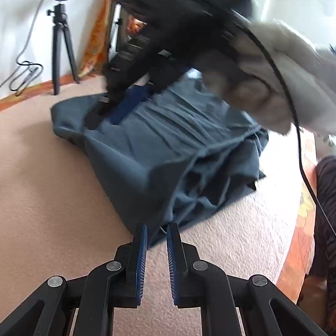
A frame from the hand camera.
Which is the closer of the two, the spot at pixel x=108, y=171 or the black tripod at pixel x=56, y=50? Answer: the spot at pixel x=108, y=171
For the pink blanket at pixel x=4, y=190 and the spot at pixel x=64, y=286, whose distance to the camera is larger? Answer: the pink blanket at pixel x=4, y=190
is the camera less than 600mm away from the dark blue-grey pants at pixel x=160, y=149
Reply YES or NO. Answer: YES
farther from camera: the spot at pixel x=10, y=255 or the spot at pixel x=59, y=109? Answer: the spot at pixel x=59, y=109
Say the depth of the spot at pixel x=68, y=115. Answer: 234mm
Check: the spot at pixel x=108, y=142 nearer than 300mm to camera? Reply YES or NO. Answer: YES
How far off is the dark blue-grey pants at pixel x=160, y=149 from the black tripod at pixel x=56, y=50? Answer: 309mm
